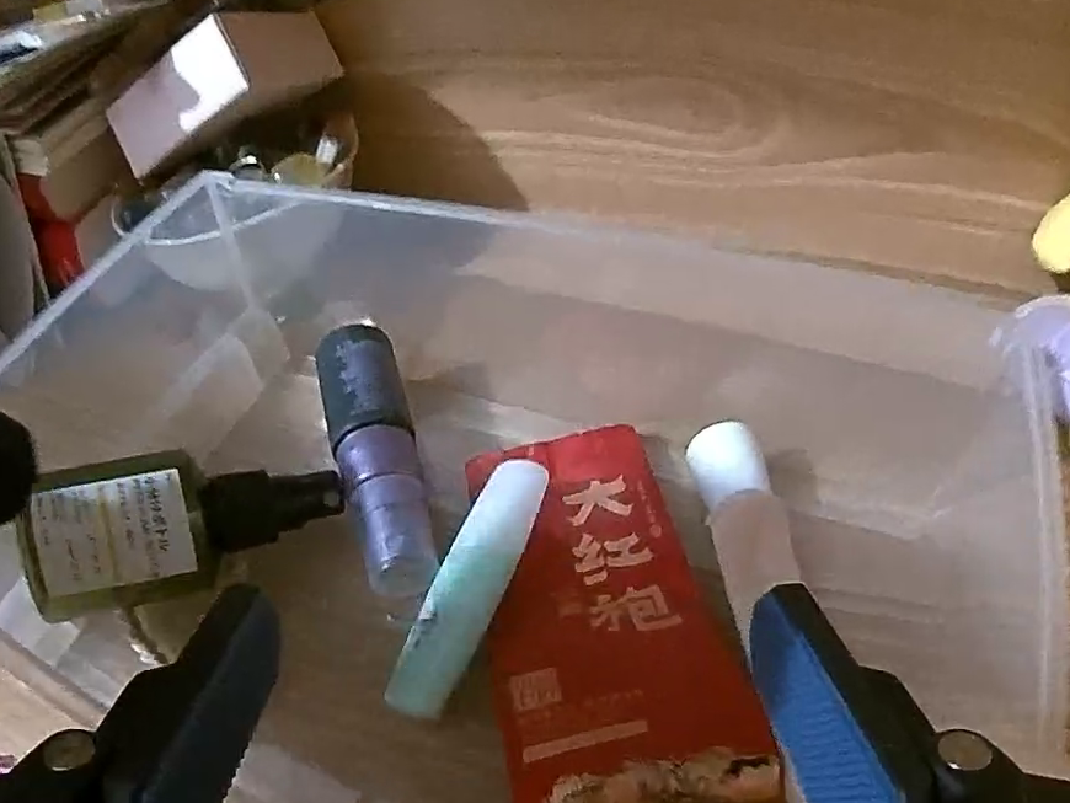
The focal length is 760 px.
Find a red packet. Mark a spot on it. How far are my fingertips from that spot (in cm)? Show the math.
Where the fingertips would meet: at (514, 617), depth: about 12.9 cm
Red packet: at (624, 647), depth: about 16.9 cm
Ahead = object depth - fingertip depth = 16.9 - 12.9 = 4.0 cm
Right of the fingertips: about 2.6 cm
Down from the fingertips: about 1.9 cm
Distance = sqrt(ahead^2 + right^2 + down^2) = sqrt(4.0^2 + 2.6^2 + 1.9^2) = 5.1 cm
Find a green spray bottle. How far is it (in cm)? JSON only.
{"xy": [119, 536], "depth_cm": 17.4}
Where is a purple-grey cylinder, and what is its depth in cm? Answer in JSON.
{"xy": [372, 450], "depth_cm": 21.1}
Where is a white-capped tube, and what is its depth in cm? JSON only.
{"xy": [741, 499], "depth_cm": 19.5}
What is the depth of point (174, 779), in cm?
7.2
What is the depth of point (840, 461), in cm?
21.2
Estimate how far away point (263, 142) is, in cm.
28.2
